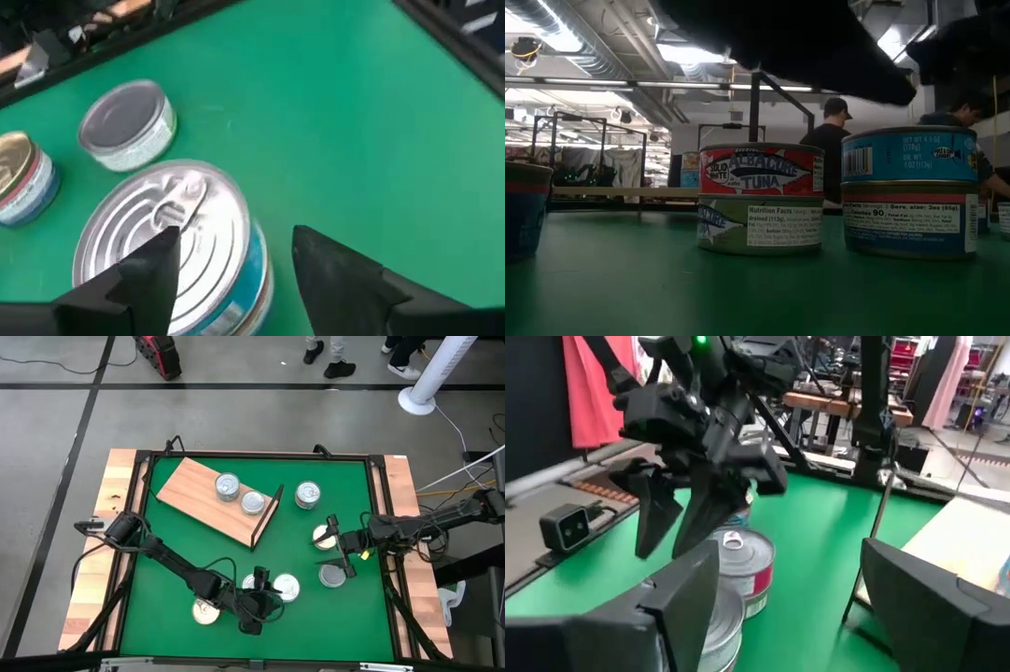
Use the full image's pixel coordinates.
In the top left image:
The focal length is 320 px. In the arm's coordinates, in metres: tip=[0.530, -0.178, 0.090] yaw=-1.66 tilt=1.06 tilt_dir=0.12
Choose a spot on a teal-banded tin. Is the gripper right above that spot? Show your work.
Teal-banded tin: at (209, 251)
Where the gripper would land: (262, 273)
Error right in the picture: about -0.019 m
Error up in the picture: about 0.006 m
Picture right, in the arm's axes = (cos(yaw), sin(yaw)) = (cos(-1.66), sin(-1.66)) = (-0.089, -0.996)
Picture up, in the arm's axes = (-sin(yaw), cos(yaw)) = (0.996, -0.089)
Move = error right * picture right + error up * picture up = -0.019 * (-0.089, -0.996) + 0.006 * (0.996, -0.089) = (0.008, 0.018) m
New position = tip + move = (0.530, -0.178) + (0.008, 0.018) = (0.538, -0.160) m
Distance to move = sqrt(0.008^2 + 0.018^2) = 0.01970 m
Lined up (within 0.02 m)? 0.01970 < 0.02, so yes
